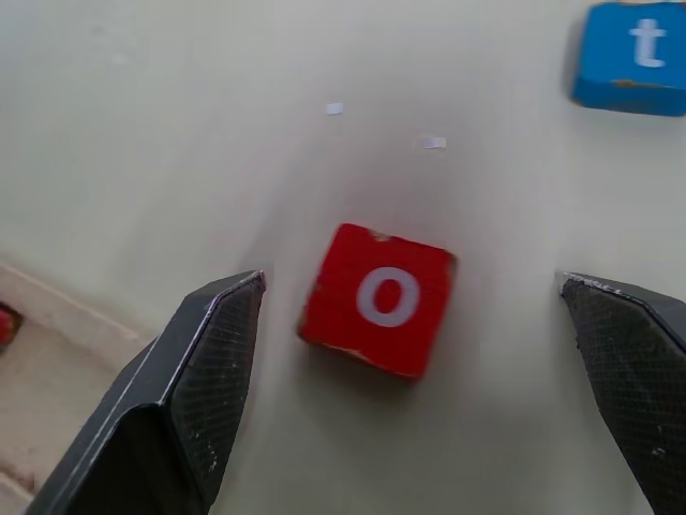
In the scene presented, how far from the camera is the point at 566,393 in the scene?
91mm

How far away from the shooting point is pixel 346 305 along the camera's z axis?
0.308ft

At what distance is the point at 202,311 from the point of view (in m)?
0.07

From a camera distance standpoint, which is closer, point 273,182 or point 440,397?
point 440,397

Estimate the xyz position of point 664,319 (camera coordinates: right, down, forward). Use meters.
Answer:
(0.053, 0.010, 0.068)

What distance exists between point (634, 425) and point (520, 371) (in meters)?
0.02

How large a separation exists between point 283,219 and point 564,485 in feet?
0.29

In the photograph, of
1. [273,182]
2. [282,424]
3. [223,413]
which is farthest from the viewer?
[273,182]

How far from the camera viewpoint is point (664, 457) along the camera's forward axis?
6.5cm

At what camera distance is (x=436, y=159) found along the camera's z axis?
0.386 ft

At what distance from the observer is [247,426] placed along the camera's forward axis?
96 millimetres

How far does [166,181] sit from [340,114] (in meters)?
0.06

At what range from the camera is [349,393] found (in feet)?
0.32

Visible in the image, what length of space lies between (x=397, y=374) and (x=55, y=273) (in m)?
0.10

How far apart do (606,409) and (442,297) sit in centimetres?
3.8

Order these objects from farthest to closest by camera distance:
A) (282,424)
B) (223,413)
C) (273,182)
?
(273,182) > (282,424) > (223,413)

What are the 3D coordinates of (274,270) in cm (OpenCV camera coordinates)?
(-1.7, 0.4, 11.1)

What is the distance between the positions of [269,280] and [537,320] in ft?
0.22

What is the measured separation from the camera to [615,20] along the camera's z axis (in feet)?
0.39

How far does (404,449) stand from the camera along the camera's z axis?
3.57 inches

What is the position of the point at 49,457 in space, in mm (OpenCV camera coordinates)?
(-69, 48, 100)

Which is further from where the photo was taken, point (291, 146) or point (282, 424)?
point (291, 146)
